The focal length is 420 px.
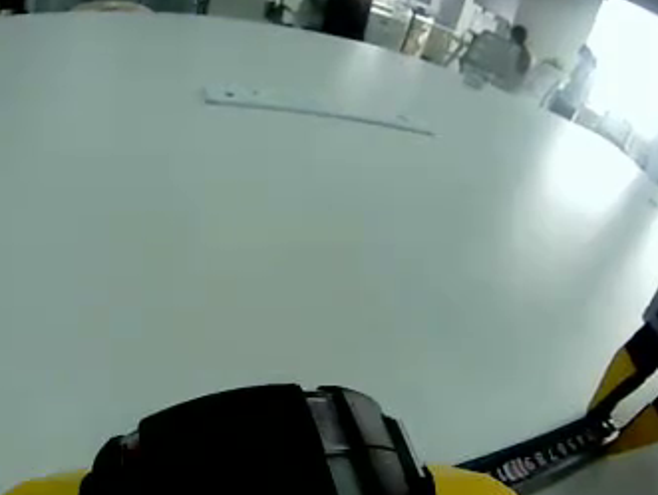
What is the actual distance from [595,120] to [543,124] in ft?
13.67

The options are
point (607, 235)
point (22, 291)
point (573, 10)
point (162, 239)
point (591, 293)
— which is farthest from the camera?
point (573, 10)

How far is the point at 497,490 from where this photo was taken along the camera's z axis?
0.283ft

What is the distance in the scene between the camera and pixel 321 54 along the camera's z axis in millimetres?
761

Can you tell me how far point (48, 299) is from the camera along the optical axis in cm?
17.2

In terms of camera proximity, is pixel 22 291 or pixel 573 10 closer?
pixel 22 291

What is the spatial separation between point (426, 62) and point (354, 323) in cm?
109.6

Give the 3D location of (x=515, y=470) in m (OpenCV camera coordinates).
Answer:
(0.092, 0.103, 0.167)

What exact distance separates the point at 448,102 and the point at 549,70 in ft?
17.08

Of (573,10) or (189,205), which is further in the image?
(573,10)

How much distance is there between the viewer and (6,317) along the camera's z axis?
0.508ft

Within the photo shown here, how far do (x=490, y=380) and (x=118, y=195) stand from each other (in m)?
0.26

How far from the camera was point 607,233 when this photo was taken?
499mm

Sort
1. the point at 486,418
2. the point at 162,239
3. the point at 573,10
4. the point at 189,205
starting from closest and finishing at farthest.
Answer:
the point at 486,418 → the point at 162,239 → the point at 189,205 → the point at 573,10

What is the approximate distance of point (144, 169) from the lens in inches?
11.08

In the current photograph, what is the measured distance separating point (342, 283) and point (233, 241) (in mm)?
70

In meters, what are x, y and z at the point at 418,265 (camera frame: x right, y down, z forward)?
(0.062, 0.012, 0.287)

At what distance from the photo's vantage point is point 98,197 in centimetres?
24.3

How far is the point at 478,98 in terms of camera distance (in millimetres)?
909

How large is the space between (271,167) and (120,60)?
1.055ft

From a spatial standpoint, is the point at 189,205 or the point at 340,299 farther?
the point at 189,205

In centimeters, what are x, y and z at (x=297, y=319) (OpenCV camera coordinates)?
(-1.6, 3.7, 21.5)

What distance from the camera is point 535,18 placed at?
5166mm
